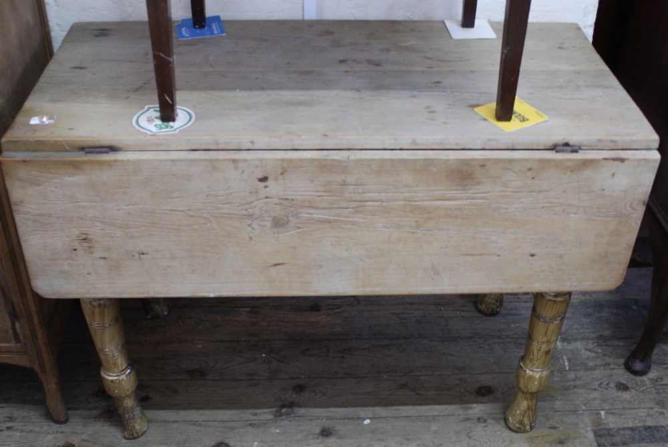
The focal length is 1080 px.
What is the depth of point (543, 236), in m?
1.772
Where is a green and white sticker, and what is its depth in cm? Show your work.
Position in the image: (157, 124)
Endpoints: (132, 121), (194, 119)
Apparent size = sqrt((194 - 132)^2 + (121 - 119)^2) = 62 px
Actual size: about 10.0 cm
Distance from the camera = focal length * actual size / apparent size = 1080 * 10.0 / 62 = 174.2 cm
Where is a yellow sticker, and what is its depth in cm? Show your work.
Position in the image: (518, 115)
Endpoints: (474, 109), (546, 118)
Apparent size = sqrt((546 - 474)^2 + (118 - 109)^2) = 73 px
Actual size: about 11.8 cm
Distance from the camera = focal length * actual size / apparent size = 1080 * 11.8 / 73 = 174.6 cm
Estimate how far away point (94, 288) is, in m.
1.804
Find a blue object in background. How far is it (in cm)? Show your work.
Position in the image: (200, 32)
Endpoints: (176, 31), (222, 26)
Apparent size = sqrt((222 - 176)^2 + (31 - 26)^2) = 46 px
Actual size: about 8.9 cm
Distance from the camera = focal length * actual size / apparent size = 1080 * 8.9 / 46 = 209.0 cm
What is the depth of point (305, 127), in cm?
173.2
